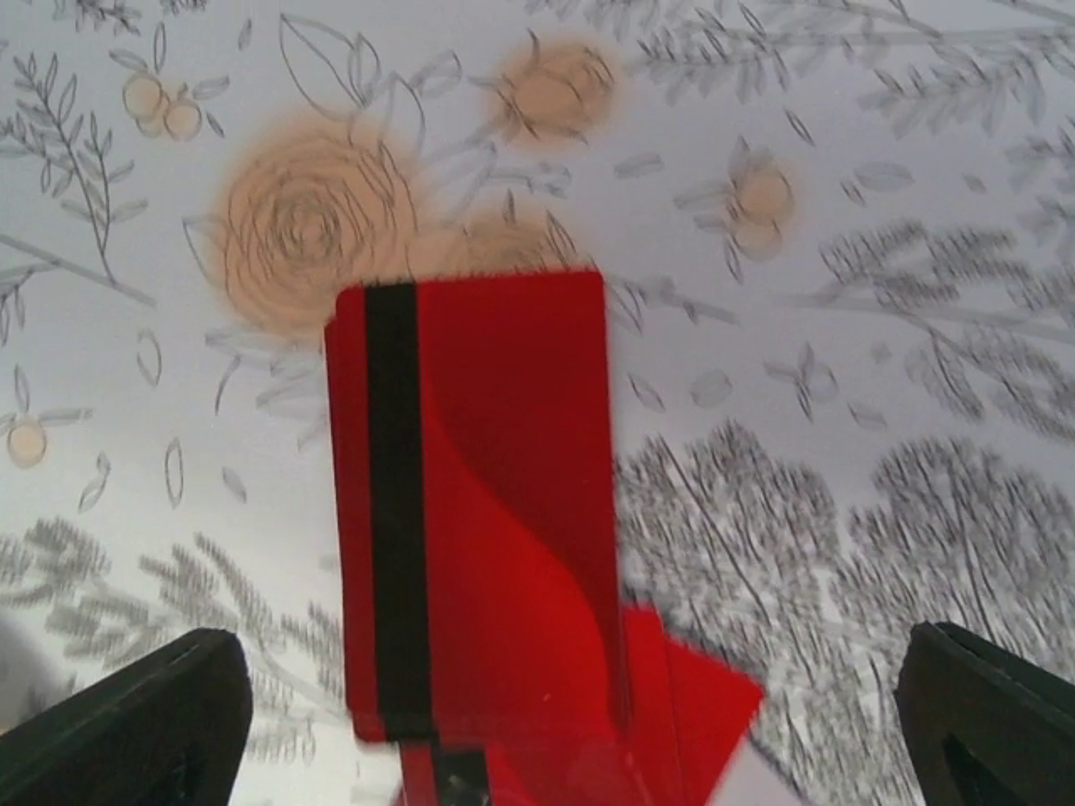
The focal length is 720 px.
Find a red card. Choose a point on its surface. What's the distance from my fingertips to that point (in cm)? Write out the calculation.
Where the fingertips would meet: pixel (580, 666), depth ~ 9.5 cm
Red card: pixel (466, 360), depth ~ 14.0 cm
Ahead = object depth - fingertip depth = 14.0 - 9.5 = 4.5 cm
Right of the fingertips ~ -2.1 cm
Down from the fingertips ~ -4.4 cm
Total distance = sqrt(ahead**2 + right**2 + down**2) = sqrt(4.5**2 + (-2.1)**2 + (-4.4)**2) = 6.6 cm
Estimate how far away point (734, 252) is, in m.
0.136
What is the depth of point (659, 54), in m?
0.138
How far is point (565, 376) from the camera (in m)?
0.138
